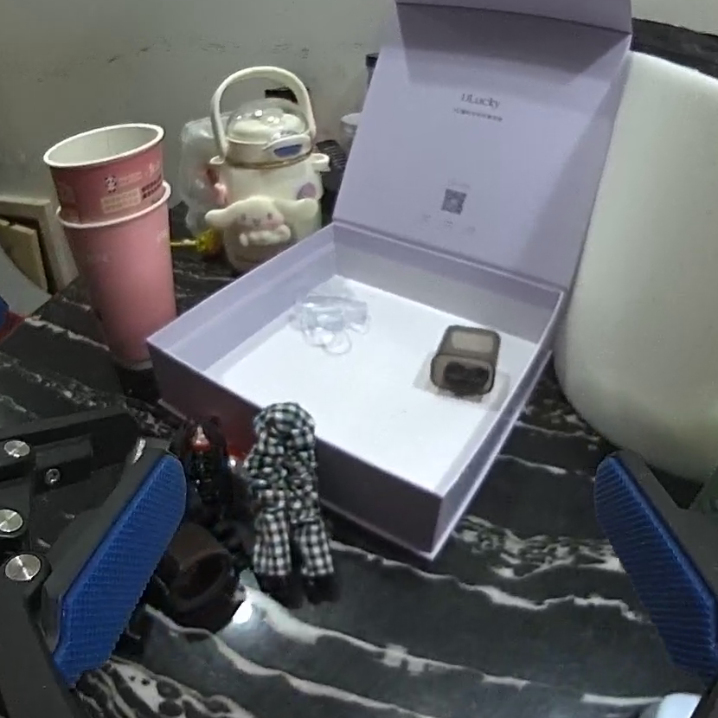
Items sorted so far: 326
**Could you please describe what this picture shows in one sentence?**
A gripper with two jaws is held over a dark marbled surface with an open box containing a couple of small items, surrounded by stacked paper cups, a cartoon-decorated bottle, a large pale roll and some small objects.

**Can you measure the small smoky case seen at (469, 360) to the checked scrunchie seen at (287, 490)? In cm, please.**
16.1cm

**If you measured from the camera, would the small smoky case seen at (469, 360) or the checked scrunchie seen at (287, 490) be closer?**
The checked scrunchie

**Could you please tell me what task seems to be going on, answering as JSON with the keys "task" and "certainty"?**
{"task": "possibly moving small items between the tabletop and the open box", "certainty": "low"}

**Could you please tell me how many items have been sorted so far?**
326 items

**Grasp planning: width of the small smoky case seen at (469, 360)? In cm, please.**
4.4cm

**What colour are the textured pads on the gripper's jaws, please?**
Blue

